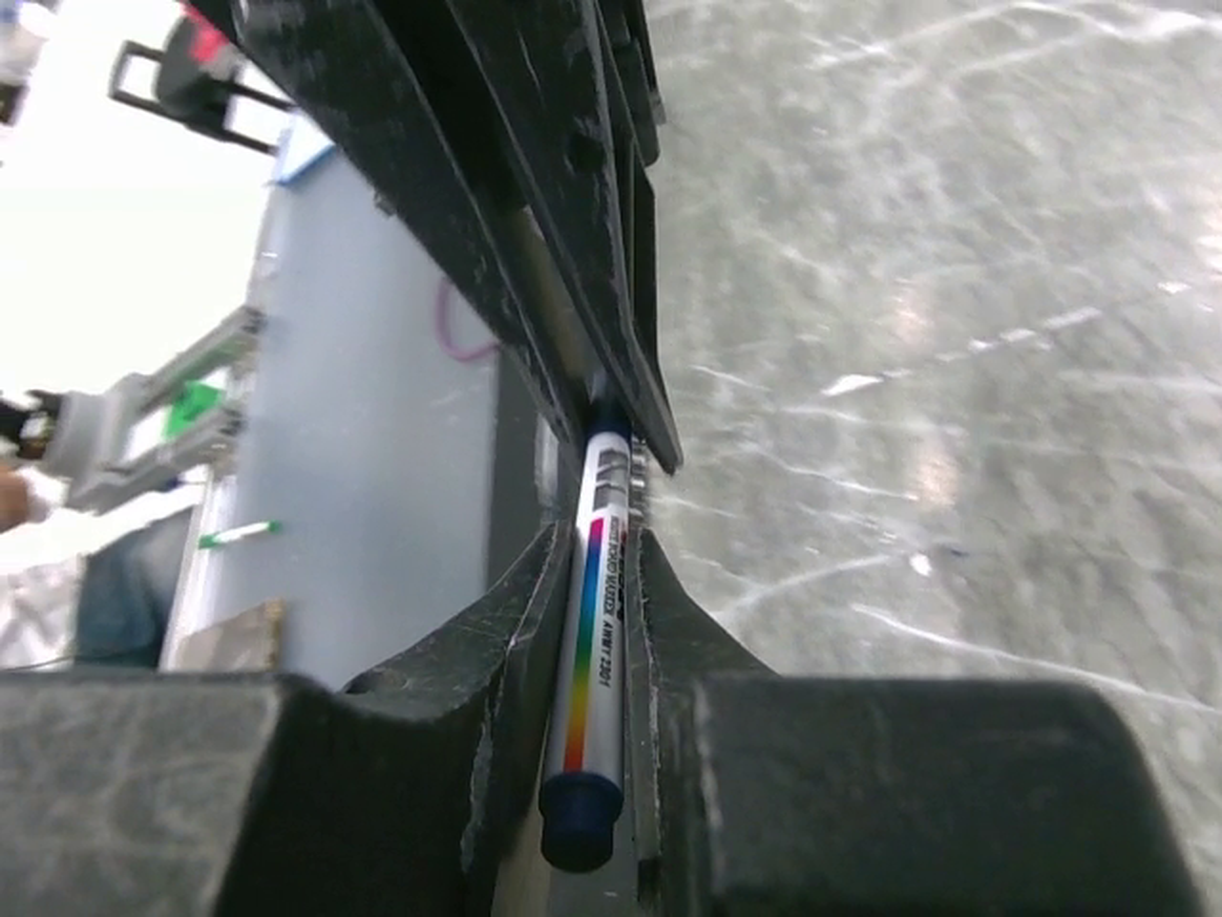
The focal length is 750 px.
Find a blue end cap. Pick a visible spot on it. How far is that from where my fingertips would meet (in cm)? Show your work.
Where the fingertips would meet: at (598, 548), depth ≈ 14.9 cm
Blue end cap: at (579, 803), depth ≈ 9.2 cm
Ahead = object depth - fingertip depth = 9.2 - 14.9 = -5.7 cm
Right of the fingertips ≈ 0.0 cm
Down from the fingertips ≈ 2.4 cm
Straight-line distance = √(ahead² + right² + down²) = √((-5.7)² + 0.0² + 2.4²) = 6.2 cm
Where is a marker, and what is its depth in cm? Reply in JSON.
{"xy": [583, 765], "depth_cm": 9.5}
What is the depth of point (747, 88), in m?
0.43
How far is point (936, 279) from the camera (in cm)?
32.4
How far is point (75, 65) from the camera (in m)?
1.86
